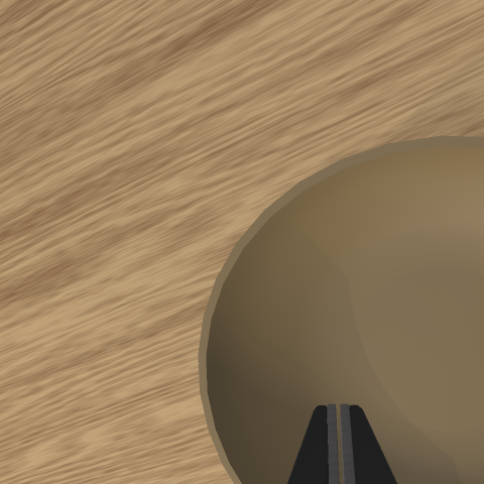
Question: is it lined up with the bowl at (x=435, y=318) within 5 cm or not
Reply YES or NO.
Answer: NO

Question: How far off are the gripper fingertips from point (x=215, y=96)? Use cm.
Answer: 16.0 cm, roughly.

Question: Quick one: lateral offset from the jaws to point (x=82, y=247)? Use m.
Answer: My estimate is 0.107 m to the left.

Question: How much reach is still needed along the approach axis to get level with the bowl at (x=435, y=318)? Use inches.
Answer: Around 4.7 in to go.

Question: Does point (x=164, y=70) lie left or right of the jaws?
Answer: Left, no doubt.

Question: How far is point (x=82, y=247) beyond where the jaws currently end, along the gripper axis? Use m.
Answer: 0.156 m in the pointing direction.

